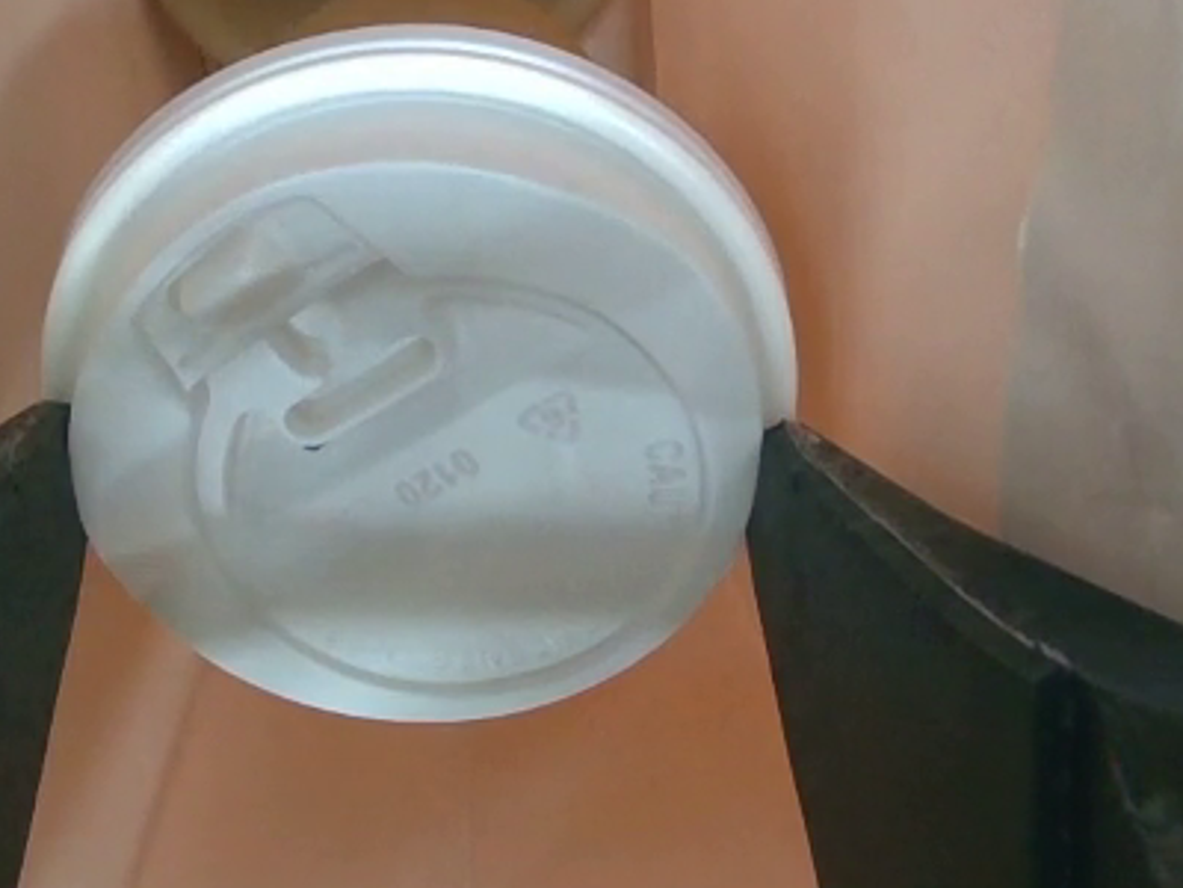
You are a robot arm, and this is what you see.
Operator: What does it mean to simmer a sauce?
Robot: Cook it gently just below boiling.
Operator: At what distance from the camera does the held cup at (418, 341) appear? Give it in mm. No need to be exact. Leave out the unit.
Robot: 135
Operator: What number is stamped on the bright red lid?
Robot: The lid is white; it's stamped 0120.
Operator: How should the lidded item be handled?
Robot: Gently, without squeezing it out of shape.
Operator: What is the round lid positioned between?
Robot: Two dark gripper jaws.
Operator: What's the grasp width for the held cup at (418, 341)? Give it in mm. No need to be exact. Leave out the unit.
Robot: 81
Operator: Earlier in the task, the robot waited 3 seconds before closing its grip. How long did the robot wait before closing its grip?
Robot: It waited 3 seconds.
